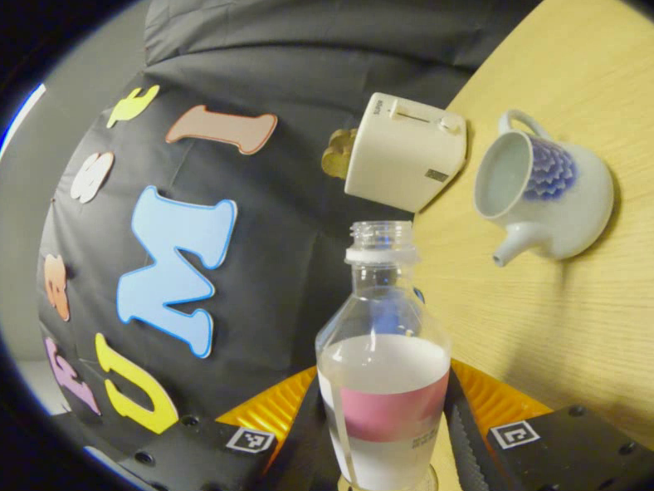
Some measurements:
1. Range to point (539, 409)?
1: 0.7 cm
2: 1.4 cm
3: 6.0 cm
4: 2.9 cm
3
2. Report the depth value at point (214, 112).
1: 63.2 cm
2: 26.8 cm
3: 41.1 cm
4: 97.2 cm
1
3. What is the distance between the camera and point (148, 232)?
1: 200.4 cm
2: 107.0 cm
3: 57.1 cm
3
